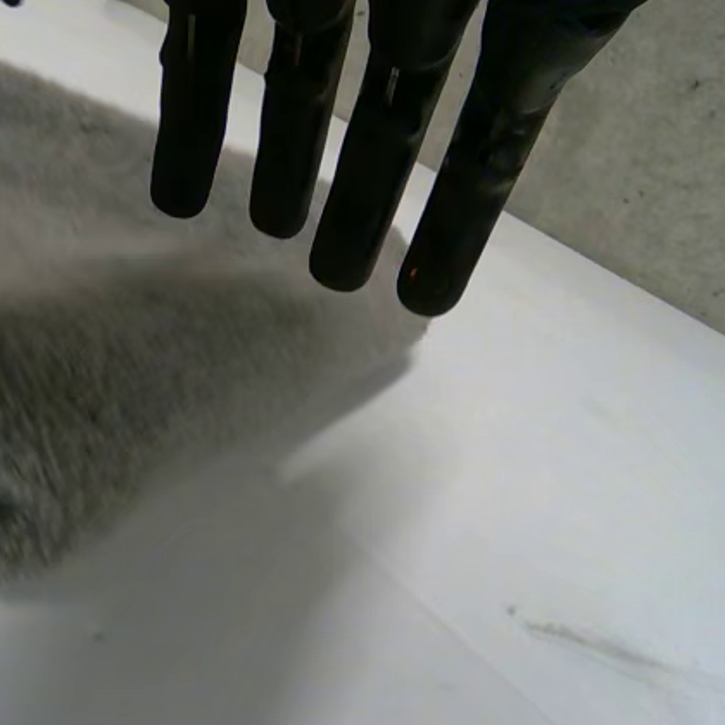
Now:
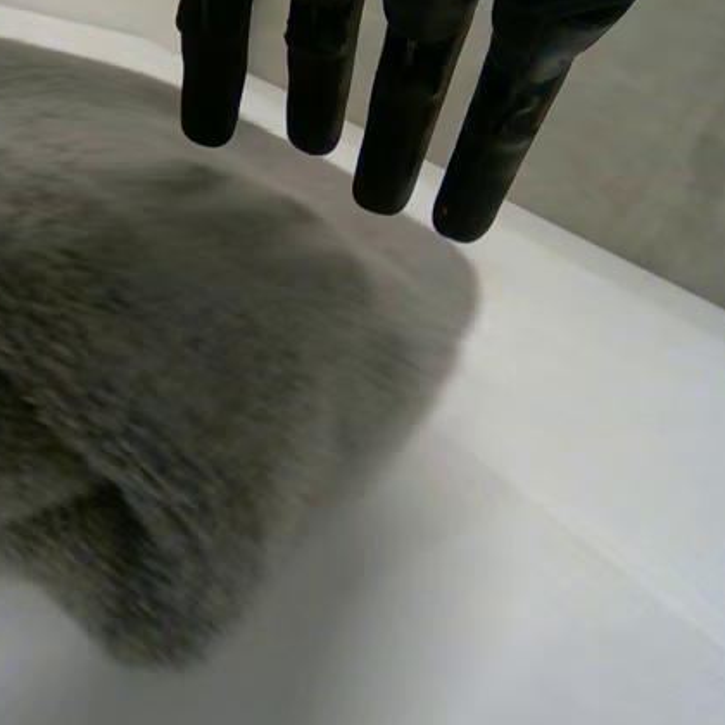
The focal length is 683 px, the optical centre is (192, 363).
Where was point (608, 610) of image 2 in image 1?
[358, 617]
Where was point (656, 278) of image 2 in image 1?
[523, 225]
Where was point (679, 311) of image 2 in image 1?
[536, 260]
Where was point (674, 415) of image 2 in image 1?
[495, 378]
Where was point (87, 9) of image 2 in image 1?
out of view
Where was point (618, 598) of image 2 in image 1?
[374, 601]
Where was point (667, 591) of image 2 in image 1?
[431, 586]
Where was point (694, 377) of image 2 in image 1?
[530, 333]
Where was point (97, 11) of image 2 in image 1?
out of view
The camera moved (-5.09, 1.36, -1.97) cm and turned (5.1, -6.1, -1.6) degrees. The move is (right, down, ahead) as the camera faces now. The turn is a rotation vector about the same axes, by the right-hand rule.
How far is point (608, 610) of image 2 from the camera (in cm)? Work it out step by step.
Match in image 1: (358, 617)
Lens distortion: small
Without the rotation = (358, 617) rotated by (-5.1, 6.1, 1.6) degrees = (437, 705)
Disparity in x = 437 - 608 = -171 px
Pixels from centre = 437 - 192 = 245 px
Depth = (focal length × move right - pixels from centre × move ahead) / disparity = (683 × (-5.09) - 245 × (-1.97)) / (-171) = (-3476.47 - (-482.65)) / (-171) = -2993.82 / (-171) = 17.5 cm
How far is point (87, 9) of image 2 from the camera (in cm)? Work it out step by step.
Match in image 1: out of view, so can't triangulate
Depth ≈ 78.2 cm
